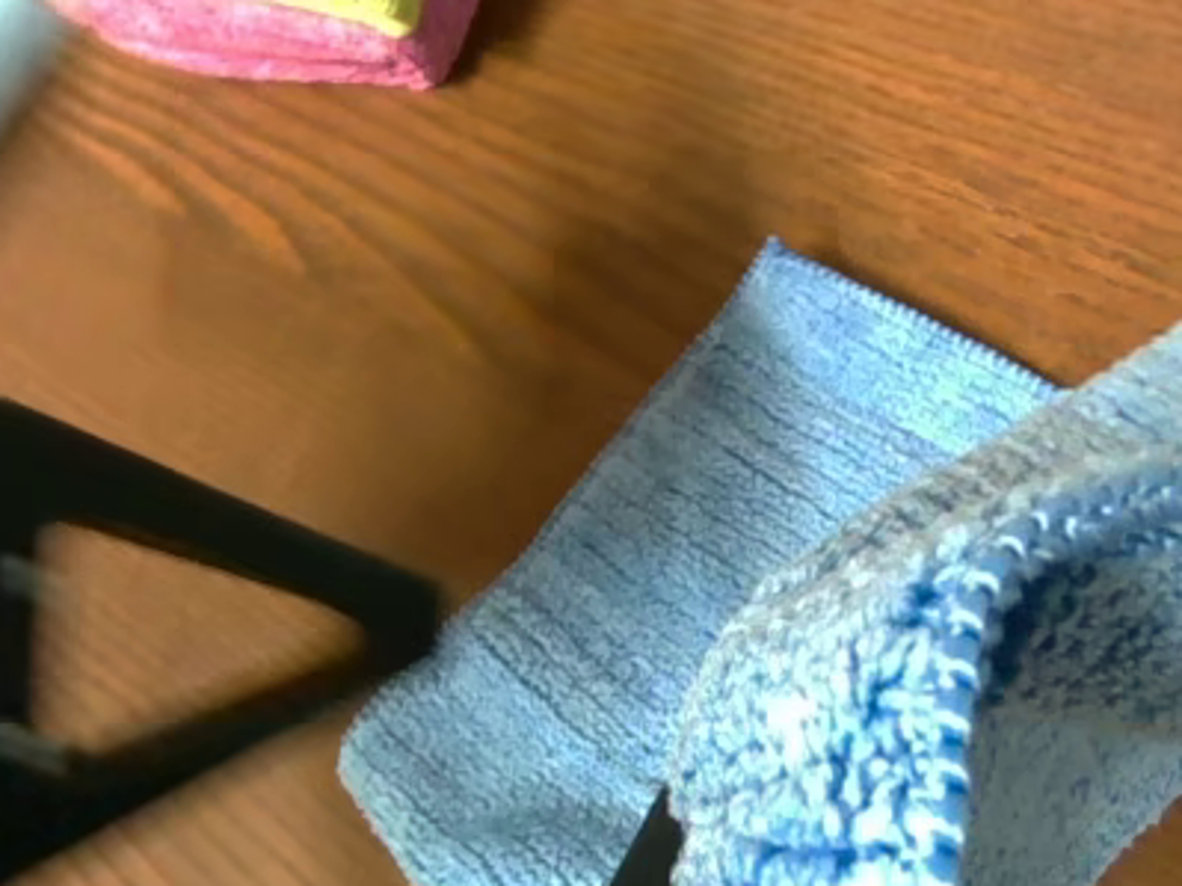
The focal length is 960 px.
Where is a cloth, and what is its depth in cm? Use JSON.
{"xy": [825, 395], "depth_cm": 24.0}
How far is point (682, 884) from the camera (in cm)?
6.7
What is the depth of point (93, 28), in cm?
32.9
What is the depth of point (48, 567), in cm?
12.5
